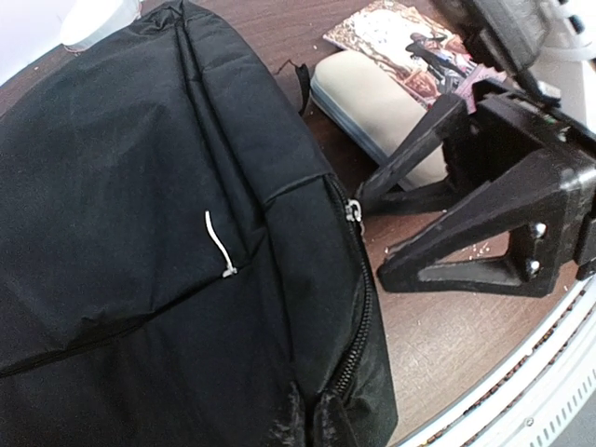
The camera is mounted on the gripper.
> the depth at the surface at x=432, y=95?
0.300 metres
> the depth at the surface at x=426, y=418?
0.229 metres
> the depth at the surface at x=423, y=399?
0.235 metres
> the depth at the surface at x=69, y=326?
0.153 metres
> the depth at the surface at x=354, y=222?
0.130 metres
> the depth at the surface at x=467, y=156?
0.147 metres
